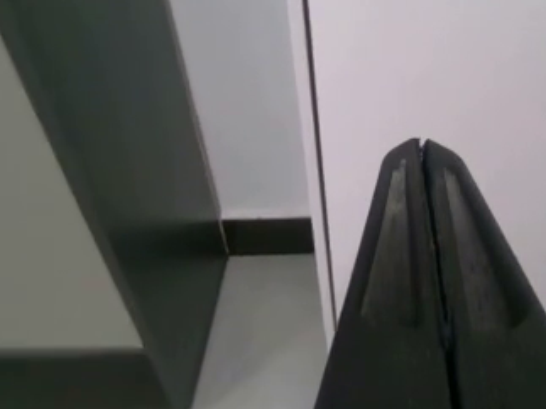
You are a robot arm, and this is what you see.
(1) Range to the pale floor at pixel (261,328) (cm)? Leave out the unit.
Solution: 75.5
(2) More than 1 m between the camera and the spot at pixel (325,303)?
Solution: no
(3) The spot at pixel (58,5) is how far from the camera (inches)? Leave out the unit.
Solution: 16.3
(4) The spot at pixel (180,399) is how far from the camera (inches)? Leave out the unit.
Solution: 26.0
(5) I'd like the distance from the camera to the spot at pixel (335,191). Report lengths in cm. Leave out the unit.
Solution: 42.0
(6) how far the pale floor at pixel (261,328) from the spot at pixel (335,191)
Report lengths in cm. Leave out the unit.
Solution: 38.1
